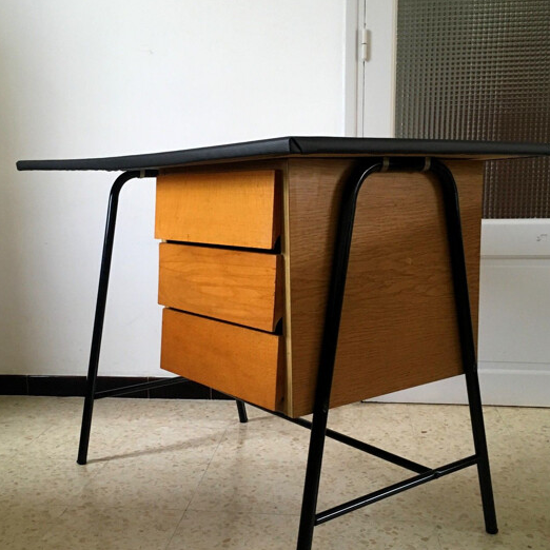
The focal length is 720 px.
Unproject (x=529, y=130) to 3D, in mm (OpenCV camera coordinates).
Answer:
(783, -445, 2256)

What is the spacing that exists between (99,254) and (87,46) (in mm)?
670

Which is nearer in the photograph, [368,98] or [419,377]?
[419,377]

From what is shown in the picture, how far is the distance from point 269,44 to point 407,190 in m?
1.19

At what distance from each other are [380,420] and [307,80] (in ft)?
3.55

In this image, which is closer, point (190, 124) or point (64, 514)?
point (64, 514)

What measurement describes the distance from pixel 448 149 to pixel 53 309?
167 cm

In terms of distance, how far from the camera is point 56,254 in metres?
2.41

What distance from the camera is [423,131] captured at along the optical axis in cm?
228

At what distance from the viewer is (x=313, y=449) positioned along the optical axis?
3.72ft

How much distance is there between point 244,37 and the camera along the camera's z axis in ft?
7.53

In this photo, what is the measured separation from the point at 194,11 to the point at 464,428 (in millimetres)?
1531

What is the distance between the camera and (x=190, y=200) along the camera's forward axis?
1.44 metres

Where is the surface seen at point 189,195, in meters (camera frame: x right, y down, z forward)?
(-0.17, -0.16, 1.45)

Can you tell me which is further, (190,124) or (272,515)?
(190,124)

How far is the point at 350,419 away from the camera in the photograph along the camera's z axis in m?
2.19

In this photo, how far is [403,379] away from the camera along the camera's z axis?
1.32m

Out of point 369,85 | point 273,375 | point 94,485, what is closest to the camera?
point 273,375

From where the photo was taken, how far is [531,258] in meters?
2.28

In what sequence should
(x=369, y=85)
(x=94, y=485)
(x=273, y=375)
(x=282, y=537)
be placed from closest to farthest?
(x=273, y=375) → (x=282, y=537) → (x=94, y=485) → (x=369, y=85)

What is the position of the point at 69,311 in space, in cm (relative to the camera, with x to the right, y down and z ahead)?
(-70, 12, 243)

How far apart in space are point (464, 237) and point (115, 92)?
139cm

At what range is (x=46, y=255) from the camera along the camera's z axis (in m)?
2.42
